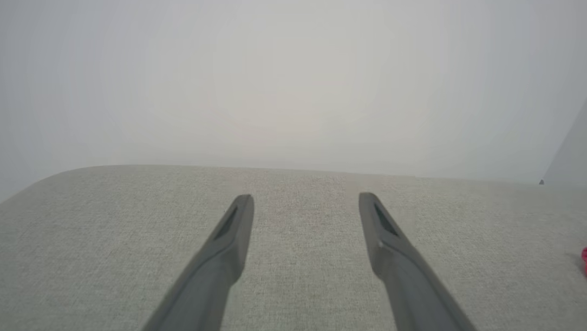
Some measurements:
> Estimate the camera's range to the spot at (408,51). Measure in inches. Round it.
About 19 in
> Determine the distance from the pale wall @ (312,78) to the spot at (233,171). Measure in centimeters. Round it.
About 24 cm
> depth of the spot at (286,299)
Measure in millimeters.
About 203 mm
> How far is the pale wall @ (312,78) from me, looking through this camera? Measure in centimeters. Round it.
About 50 cm
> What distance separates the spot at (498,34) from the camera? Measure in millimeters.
About 456 mm
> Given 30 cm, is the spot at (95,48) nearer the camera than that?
No
